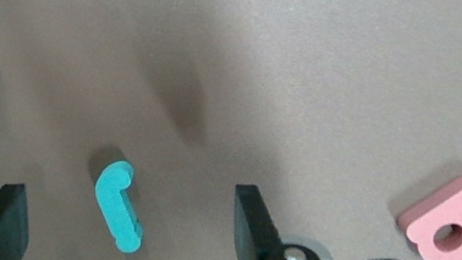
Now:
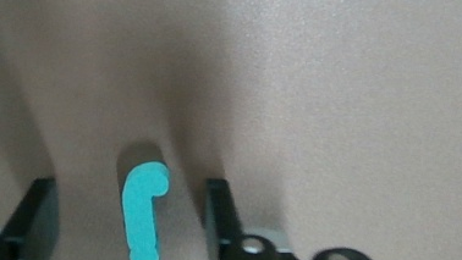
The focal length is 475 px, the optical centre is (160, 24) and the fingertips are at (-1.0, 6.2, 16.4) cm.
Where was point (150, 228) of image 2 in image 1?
[128, 217]
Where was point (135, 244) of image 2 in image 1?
[117, 233]
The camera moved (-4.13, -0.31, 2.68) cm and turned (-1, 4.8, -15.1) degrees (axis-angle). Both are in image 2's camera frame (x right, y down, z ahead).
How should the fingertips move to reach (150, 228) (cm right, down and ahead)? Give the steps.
Same point in image 1: (128, 217)
Lens distortion: small
Corrected for the turn = (128, 217) rotated by (1, -4.8, 15.1) degrees = (40, 190)
Parallax in x = 40 − 150 = -110 px
Pixels from centre = 40 − 160 = -120 px
Depth = (focal length × move right − pixels from centre × move ahead) ÷ parallax = (475 × (-4.13) − (-120) × 2.68) ÷ (-110) = (-1961.75 − (-321.6)) ÷ (-110) = -1640.15 ÷ (-110) = 14.9 cm
Right of the camera = (x − centre x) × depth ÷ focal length = (150 − 160) × 14.9 ÷ 475 = -0.3 cm
Down from the camera = (y − centre y) × depth ÷ focal length = (228 − 24) × 14.9 ÷ 475 = 6.4 cm
From the fingertips = (right, down, depth) − fingertips = (-0.3, 6.4, 14.9) − (-1.0, 6.2, 16.4) = (0.7, 0.2, -1.5) cm
Is that point where the fingertips would close? yes
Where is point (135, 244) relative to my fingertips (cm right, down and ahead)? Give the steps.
Same point in image 1: (117, 233)
Lens distortion: small
Corrected for the turn = (117, 233) rotated by (1, -4.8, 15.1) degrees = (25, 203)
Parallax in x = 25 − 135 = -110 px
Pixels from centre = 25 − 160 = -135 px
Depth = (focal length × move right − pixels from centre × move ahead) ÷ parallax = (475 × (-4.13) − (-135) × 2.68) ÷ (-110) = (-1961.75 − (-361.8)) ÷ (-110) = -1599.95 ÷ (-110) = 14.5 cm
Right of the camera = (x − centre x) × depth ÷ focal length = (135 − 160) × 14.5 ÷ 475 = -0.8 cm
Down from the camera = (y − centre y) × depth ÷ focal length = (244 − 24) × 14.5 ÷ 475 = 6.7 cm
From the fingertips = (right, down, depth) − fingertips = (-0.8, 6.7, 14.5) − (-1.0, 6.2, 16.4) = (0.2, 0.5, -1.9) cm
Is that point where the fingertips would close? yes
